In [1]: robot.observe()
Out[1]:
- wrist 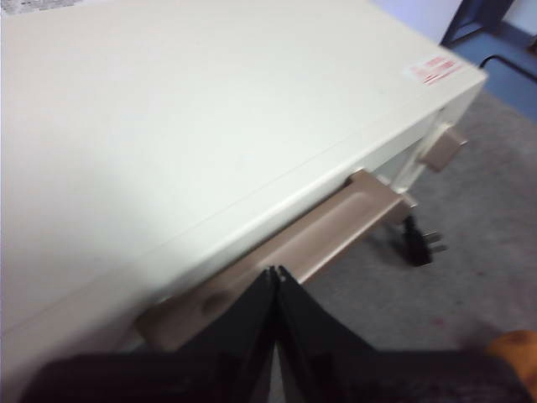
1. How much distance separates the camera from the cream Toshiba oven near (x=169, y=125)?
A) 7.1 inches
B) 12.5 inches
A
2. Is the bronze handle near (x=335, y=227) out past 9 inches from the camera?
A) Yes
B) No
B
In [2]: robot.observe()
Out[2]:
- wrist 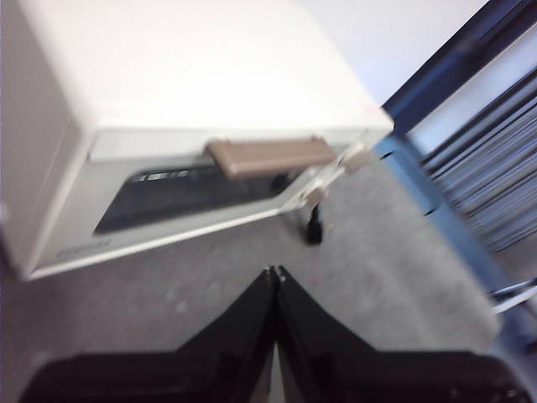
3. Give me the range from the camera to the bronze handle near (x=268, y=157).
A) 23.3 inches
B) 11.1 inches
B
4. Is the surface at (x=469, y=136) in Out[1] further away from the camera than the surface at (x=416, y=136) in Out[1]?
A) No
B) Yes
B
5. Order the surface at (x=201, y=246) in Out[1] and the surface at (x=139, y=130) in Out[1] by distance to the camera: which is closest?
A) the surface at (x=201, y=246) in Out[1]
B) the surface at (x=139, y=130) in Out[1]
A
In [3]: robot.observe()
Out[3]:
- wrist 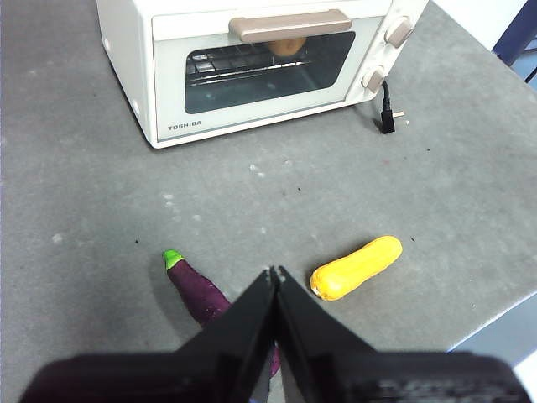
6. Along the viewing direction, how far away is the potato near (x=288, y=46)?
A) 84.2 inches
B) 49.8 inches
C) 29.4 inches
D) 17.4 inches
D
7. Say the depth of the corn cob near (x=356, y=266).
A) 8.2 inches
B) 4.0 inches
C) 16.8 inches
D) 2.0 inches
C
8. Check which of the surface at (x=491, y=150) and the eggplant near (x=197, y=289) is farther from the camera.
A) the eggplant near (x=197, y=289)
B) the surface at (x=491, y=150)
B
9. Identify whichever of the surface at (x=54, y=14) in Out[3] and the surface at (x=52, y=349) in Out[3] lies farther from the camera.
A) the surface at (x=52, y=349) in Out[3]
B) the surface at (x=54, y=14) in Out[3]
B
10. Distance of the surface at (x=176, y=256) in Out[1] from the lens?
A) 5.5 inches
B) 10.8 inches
A
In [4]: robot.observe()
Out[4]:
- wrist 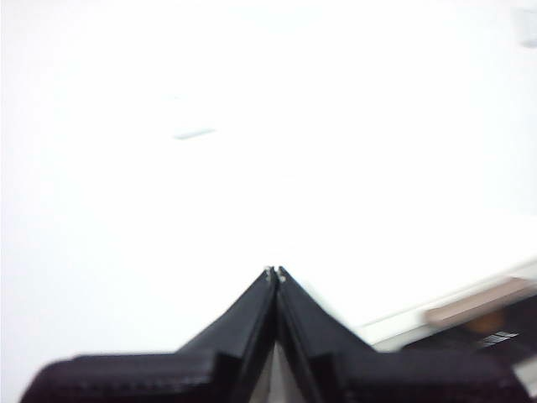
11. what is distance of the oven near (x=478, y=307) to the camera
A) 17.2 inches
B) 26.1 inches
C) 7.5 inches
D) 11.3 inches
A
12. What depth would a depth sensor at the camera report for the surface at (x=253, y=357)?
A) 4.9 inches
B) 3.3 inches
B
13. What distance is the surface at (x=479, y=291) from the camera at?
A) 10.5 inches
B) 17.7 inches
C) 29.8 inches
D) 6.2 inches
B
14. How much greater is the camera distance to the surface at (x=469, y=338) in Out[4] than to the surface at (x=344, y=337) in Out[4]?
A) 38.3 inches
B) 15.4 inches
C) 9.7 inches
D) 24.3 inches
B
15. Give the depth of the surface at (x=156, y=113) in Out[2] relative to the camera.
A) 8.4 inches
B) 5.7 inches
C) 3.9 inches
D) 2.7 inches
A
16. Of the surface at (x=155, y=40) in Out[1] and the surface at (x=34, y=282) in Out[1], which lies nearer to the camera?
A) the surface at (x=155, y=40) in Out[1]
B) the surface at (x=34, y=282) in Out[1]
B
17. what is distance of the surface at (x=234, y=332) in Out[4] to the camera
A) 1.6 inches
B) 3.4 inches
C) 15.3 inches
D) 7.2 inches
B
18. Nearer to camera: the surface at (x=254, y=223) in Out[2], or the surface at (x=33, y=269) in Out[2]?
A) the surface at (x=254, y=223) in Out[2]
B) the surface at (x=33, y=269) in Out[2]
B
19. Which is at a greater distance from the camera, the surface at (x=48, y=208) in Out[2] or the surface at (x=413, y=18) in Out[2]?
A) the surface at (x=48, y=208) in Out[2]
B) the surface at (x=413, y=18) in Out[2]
B
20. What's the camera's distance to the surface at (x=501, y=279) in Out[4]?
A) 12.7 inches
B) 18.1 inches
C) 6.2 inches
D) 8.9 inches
B
